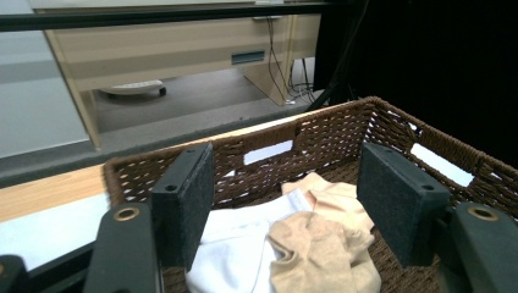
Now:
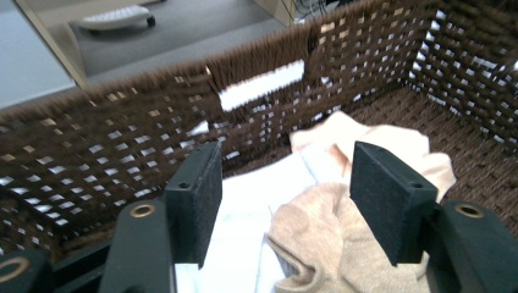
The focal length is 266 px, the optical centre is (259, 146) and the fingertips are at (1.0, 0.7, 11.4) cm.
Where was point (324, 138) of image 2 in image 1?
[303, 187]
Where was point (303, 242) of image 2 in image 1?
[288, 240]
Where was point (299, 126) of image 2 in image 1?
[288, 180]
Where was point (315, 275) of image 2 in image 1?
[294, 255]
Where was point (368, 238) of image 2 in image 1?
[324, 239]
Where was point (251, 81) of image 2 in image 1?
[262, 149]
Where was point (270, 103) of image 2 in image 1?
[271, 162]
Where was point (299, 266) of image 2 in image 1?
[285, 252]
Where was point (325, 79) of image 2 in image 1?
[304, 152]
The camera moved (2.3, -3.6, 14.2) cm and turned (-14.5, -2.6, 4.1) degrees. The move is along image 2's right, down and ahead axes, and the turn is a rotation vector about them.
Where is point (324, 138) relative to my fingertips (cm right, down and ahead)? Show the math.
In image 1: (303, 187)
Lens distortion: small
Without the rotation = (303, 187) rotated by (14.5, 2.6, -4.1) degrees = (316, 116)
Disparity in y = 116 − 138 = -22 px
Pixels from centre = 116 − 146 = -30 px
Depth = (focal length × move down − pixels from centre × move ahead) ÷ disparity = (266 × (-3.6) − (-30) × 14.2) ÷ (-22) = (-957.6 − (-426)) ÷ (-22) = -531.6 ÷ (-22) = 24.2 cm
Right of the camera = (x − centre x) × depth ÷ focal length = (324 − 259) × 24.2 ÷ 266 = 5.9 cm
Down from the camera = (y − centre y) × depth ÷ focal length = (138 − 146) × 24.2 ÷ 266 = -0.7 cm
Offset = (right, down, depth) − fingertips = (5.9, -0.7, 24.2) − (1.0, 0.7, 11.4) = (4.9, -1.4, 12.8) cm
Is that point where the fingertips would close? no
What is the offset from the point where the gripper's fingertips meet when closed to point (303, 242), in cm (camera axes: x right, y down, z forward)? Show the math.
In image 1: (288, 240)
Lens distortion: small
Without the rotation = (288, 240) rotated by (14.5, 2.6, -4.1) degrees = (302, 167)
Disparity in y = 167 − 242 = -75 px
Pixels from centre = 167 − 146 = 21 px
Depth = (focal length × move down − pixels from centre × move ahead) ÷ disparity = (266 × (-3.6) − 21 × 14.2) ÷ (-75) = (-957.6 − 298.2) ÷ (-75) = -1255.8 ÷ (-75) = 16.7 cm
Right of the camera = (x − centre x) × depth ÷ focal length = (303 − 259) × 16.7 ÷ 266 = 2.8 cm
Down from the camera = (y − centre y) × depth ÷ focal length = (242 − 146) × 16.7 ÷ 266 = 6.0 cm
Offset = (right, down, depth) − fingertips = (2.8, 6.0, 16.7) − (1.0, 0.7, 11.4) = (1.8, 5.3, 5.3) cm
Is that point where the fingertips would close? no
